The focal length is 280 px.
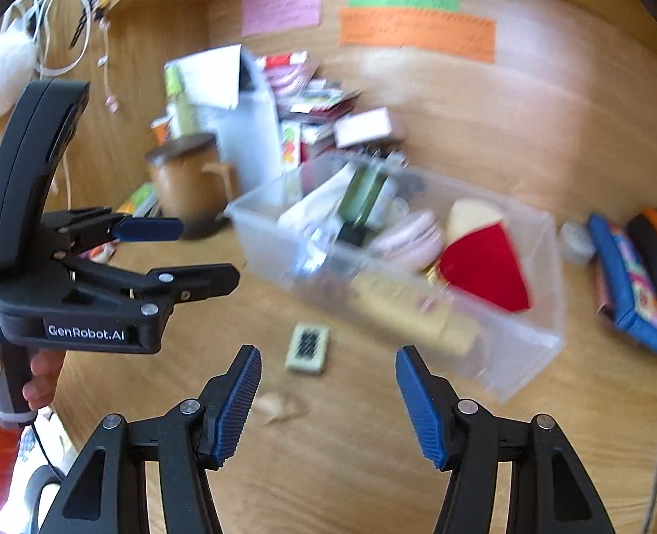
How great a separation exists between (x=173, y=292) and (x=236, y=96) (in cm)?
22.6

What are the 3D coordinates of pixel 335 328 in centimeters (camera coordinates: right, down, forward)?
(0.6, 4.8, 21.7)

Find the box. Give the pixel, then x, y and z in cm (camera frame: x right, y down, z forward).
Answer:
(530, 344), at (11.0, 4.0, 11.9)

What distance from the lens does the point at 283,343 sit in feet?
0.68

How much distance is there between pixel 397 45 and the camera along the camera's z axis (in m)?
0.28

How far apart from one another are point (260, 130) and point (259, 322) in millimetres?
234

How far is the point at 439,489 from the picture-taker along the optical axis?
119mm

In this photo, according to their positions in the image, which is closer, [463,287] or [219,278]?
[219,278]

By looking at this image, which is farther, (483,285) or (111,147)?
(111,147)

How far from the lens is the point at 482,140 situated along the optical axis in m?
0.31

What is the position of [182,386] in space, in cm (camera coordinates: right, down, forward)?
(-11.0, 8.8, 17.5)

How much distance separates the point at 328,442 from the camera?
0.489 feet

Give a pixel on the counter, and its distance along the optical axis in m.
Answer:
(376, 457), 0.140 m

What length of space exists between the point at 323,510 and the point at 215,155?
0.33 metres

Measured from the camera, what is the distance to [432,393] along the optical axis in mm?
80

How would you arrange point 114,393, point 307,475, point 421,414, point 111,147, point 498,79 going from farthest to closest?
point 111,147 > point 498,79 > point 114,393 > point 307,475 > point 421,414

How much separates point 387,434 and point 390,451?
0.039 feet

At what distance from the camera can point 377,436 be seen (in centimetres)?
15.1

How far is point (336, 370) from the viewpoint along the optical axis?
189 millimetres
